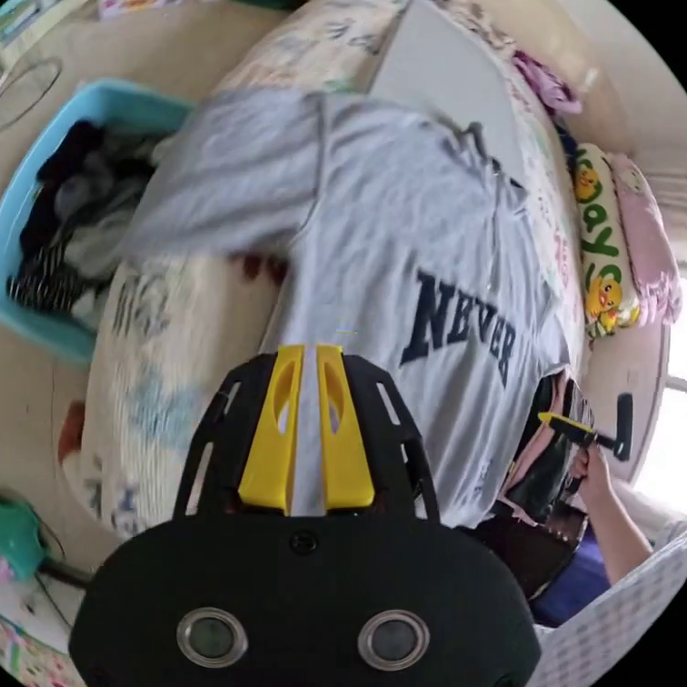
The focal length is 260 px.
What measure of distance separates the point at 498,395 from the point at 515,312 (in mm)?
169

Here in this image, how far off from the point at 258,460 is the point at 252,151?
29.1cm

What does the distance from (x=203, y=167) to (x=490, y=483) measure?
792 millimetres

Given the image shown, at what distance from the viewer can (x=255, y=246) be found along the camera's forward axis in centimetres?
22.2

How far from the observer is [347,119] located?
25.6cm

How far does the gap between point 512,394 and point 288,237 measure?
54.2cm

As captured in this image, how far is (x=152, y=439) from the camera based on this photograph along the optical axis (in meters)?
0.19

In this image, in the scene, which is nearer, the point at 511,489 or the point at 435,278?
the point at 435,278

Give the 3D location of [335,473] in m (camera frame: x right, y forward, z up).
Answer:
(-0.001, 0.067, -0.037)

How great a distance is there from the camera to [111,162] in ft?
1.10

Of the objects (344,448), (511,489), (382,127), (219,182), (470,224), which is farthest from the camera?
(511,489)

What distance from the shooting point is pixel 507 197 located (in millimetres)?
405

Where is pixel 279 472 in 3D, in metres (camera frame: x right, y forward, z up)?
(-0.017, 0.065, -0.036)

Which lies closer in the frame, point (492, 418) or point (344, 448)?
point (344, 448)

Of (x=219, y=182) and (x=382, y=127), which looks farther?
(x=382, y=127)

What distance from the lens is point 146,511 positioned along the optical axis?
7.18 inches

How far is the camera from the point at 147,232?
0.18 meters

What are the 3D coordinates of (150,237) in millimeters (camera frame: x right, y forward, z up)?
(-183, 186, 103)

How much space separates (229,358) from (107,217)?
0.43 meters

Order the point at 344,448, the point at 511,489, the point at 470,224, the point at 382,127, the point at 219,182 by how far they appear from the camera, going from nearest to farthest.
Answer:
the point at 344,448 < the point at 219,182 < the point at 382,127 < the point at 470,224 < the point at 511,489

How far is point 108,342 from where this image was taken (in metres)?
0.18

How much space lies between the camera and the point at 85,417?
17.7 centimetres

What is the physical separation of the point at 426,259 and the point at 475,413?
0.27m
